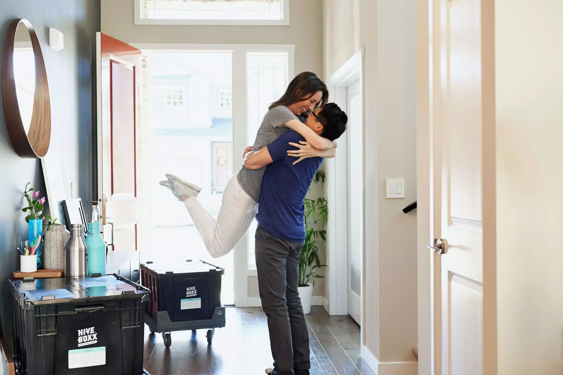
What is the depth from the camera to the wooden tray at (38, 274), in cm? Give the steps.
Edge pixels: (13, 275), (63, 273)
Physical size across the line of sight ~ 23.8 cm
Apparent size = sqrt((63 - 13)**2 + (275 - 273)**2) = 50 px
Focal length ~ 480 px
Depth = focal length * physical size / apparent size = 480 * 23.8 / 50 = 228.5 cm
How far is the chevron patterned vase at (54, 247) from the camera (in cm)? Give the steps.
Edge pixels: (58, 223), (51, 269)
Physical size across the line of sight ~ 22.6 cm
Apparent size = sqrt((58 - 51)**2 + (269 - 223)**2) = 47 px
Depth = focal length * physical size / apparent size = 480 * 22.6 / 47 = 230.8 cm
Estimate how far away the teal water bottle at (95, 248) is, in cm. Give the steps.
Edge pixels: (93, 222), (98, 273)
Physical size across the line of sight ~ 25.6 cm
Apparent size = sqrt((98 - 93)**2 + (273 - 222)**2) = 51 px
Depth = focal length * physical size / apparent size = 480 * 25.6 / 51 = 240.9 cm
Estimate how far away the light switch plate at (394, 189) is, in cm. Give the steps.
Edge pixels: (395, 178), (395, 198)
Physical size across the line of sight ~ 11.2 cm
Apparent size = 198 - 178 = 20 px
Depth = focal length * physical size / apparent size = 480 * 11.2 / 20 = 268.8 cm
